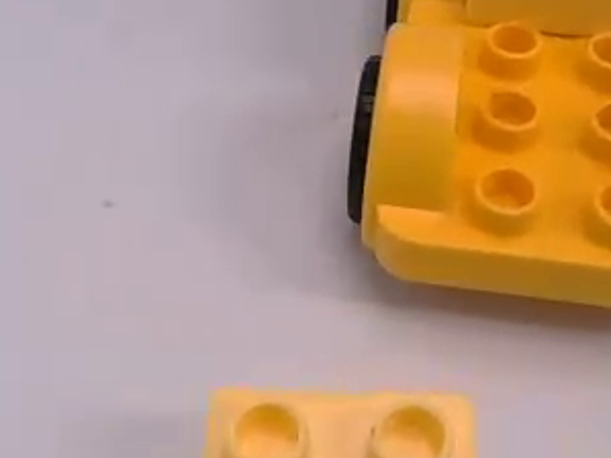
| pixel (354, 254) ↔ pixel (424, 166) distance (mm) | 27 |
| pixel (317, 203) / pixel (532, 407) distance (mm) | 50 |
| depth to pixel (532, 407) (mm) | 115 |
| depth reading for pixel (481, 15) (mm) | 134 |
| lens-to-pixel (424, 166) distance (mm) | 110 |
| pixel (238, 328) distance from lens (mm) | 125 |
